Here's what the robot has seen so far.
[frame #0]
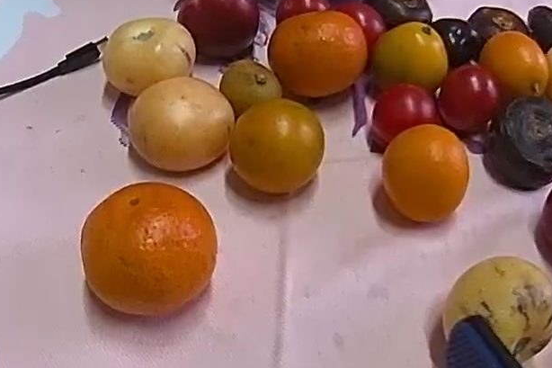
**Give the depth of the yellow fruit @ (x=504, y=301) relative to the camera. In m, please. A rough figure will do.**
0.15 m.

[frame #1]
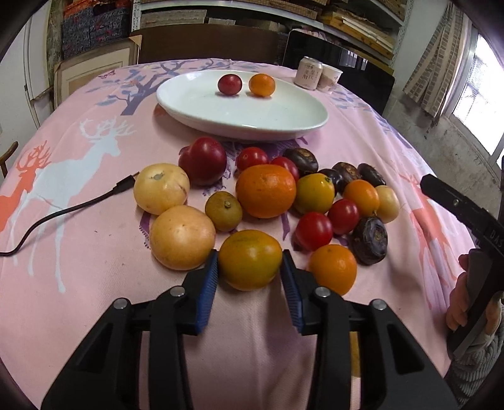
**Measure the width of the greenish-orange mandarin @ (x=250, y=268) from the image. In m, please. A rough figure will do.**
0.04 m.

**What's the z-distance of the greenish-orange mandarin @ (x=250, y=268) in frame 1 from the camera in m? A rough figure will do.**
0.10 m.

